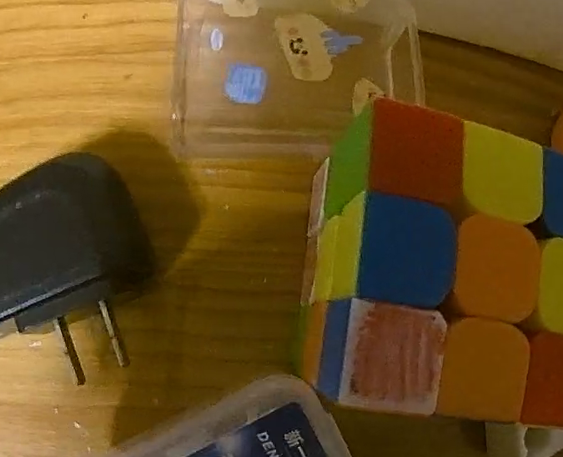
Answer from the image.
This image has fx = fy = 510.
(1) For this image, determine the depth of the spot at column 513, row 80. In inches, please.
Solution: 6.2 in
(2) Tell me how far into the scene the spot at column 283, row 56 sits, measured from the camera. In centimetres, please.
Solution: 11.7 cm
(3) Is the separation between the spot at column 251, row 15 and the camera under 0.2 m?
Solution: yes
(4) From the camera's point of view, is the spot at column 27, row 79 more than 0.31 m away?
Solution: no
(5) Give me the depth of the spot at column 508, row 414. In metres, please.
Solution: 0.083 m
